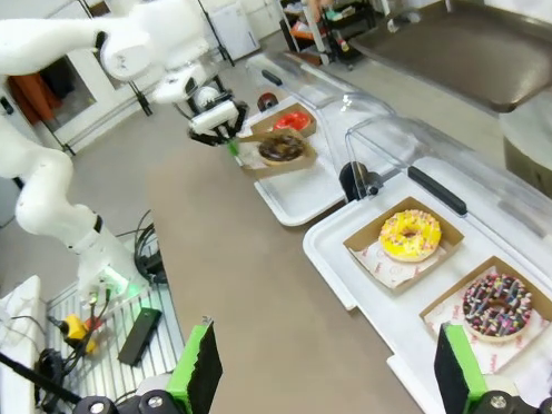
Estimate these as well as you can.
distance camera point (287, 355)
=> 56.2 cm
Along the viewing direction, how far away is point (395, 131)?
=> 53.5 cm
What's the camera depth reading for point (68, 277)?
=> 253.5 cm
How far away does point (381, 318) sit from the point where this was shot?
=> 53.5 cm
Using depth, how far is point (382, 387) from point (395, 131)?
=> 34.5 cm
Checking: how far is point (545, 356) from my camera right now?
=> 38.2 cm
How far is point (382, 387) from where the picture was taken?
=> 47.2 cm
